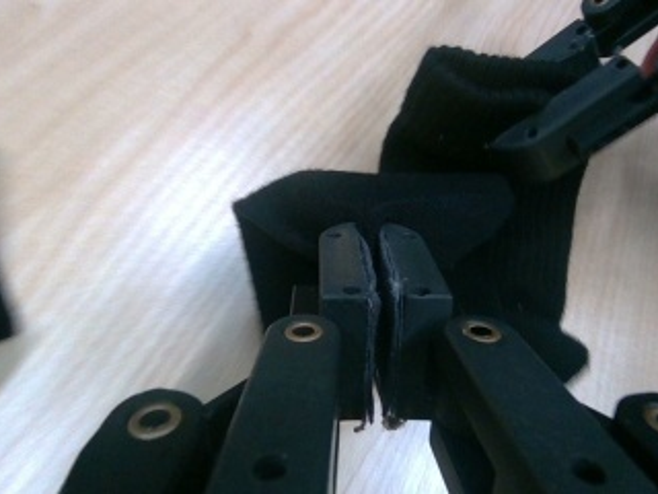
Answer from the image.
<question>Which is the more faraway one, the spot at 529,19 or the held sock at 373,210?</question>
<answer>the spot at 529,19</answer>
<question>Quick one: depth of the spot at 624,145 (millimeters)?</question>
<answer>approx. 233 millimeters</answer>
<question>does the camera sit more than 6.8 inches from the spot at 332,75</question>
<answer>yes</answer>
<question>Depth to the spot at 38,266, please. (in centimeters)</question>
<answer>approx. 15.1 centimeters</answer>
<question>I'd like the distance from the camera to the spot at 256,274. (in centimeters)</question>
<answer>approx. 11.6 centimeters</answer>
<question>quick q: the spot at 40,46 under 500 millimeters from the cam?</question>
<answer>yes</answer>
